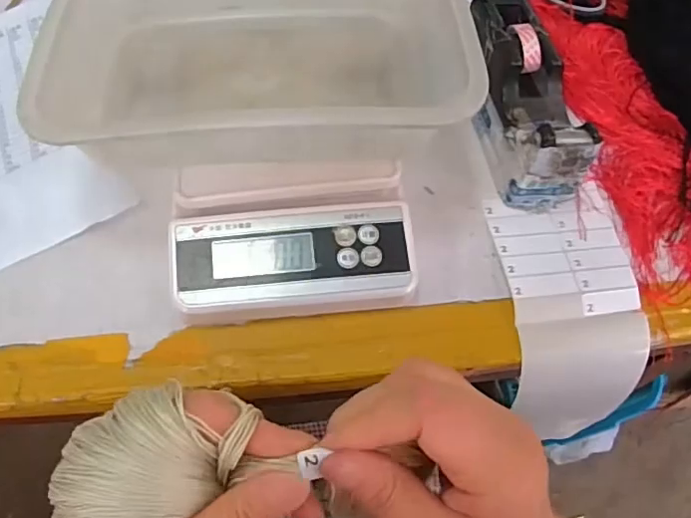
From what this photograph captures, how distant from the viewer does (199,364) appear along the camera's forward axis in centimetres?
36.8

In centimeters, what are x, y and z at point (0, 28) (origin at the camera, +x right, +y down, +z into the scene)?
(-32.2, -23.1, 49.3)

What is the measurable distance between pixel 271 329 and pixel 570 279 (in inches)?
7.97

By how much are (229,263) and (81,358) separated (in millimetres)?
115

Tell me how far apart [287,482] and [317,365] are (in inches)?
5.83

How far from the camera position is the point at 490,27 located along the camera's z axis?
414mm

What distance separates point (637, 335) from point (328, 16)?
1.081 ft

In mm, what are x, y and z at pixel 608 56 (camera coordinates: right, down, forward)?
(238, -183, 495)

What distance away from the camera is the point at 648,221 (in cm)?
43.4

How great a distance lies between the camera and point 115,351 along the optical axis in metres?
0.37

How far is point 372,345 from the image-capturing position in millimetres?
377

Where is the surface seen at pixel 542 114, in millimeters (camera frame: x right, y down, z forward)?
(143, -105, 419)

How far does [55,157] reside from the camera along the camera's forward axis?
17.25 inches

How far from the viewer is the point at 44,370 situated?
1.171 feet

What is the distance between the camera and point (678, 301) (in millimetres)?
405

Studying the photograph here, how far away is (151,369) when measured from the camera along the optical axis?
14.38 inches
